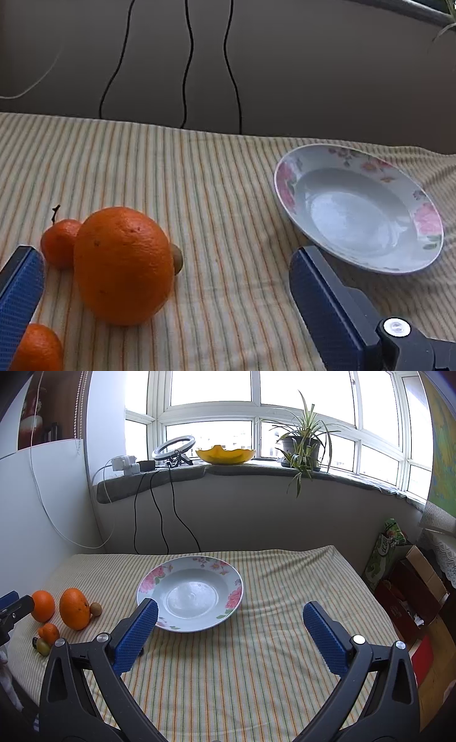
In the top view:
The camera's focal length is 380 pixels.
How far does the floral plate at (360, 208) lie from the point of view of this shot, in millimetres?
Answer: About 370 millimetres.
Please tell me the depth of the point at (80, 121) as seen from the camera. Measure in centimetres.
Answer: 40.0 centimetres.
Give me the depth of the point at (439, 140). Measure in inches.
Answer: 28.4 inches from the camera.
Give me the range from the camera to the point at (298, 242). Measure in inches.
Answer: 12.9 inches from the camera.
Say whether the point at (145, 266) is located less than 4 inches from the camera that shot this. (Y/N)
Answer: N
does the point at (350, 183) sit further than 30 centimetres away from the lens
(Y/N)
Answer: Y
